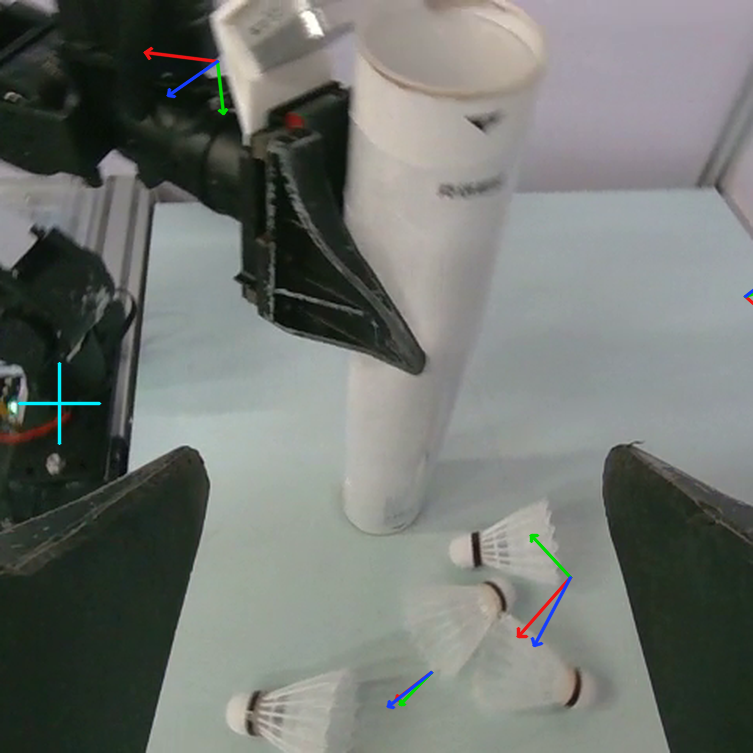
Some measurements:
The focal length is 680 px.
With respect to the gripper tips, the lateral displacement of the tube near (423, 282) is 0.010 metres right.
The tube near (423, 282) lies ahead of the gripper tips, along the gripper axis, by 0.142 metres.
